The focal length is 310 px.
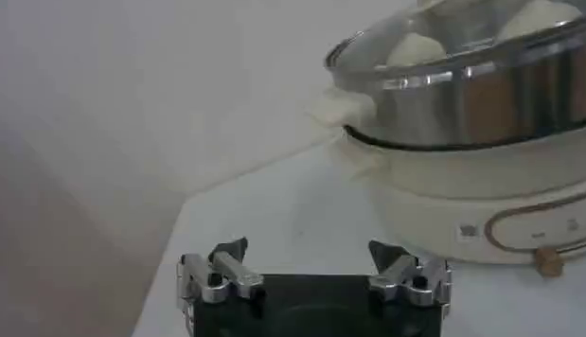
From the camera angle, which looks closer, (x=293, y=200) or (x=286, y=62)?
(x=293, y=200)

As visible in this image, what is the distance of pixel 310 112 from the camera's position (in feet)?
0.984

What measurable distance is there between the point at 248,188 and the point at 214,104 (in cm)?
18.5

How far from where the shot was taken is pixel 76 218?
722 mm

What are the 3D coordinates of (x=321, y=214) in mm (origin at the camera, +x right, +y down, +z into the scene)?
(45, 72, 491)

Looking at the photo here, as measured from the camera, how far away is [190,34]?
22.21 inches

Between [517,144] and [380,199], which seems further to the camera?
[380,199]

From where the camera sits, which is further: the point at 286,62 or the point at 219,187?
the point at 219,187

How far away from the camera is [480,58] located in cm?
19.2

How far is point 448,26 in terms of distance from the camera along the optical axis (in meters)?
0.403

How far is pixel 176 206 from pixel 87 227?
0.218 m

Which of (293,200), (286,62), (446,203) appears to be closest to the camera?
(446,203)

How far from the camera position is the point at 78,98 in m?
0.594

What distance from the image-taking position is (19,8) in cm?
51.6

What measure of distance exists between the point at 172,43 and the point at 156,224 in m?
0.430

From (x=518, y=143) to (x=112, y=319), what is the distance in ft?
3.543

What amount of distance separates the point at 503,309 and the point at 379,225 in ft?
0.545

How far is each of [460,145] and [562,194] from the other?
0.088 meters

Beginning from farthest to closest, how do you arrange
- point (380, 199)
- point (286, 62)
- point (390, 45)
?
1. point (286, 62)
2. point (390, 45)
3. point (380, 199)

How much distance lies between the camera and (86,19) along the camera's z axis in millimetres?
533

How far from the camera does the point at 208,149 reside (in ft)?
2.226

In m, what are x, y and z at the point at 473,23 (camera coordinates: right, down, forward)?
(0.232, -0.187, 0.397)

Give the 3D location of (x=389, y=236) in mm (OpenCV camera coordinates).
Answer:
(124, 87, 399)
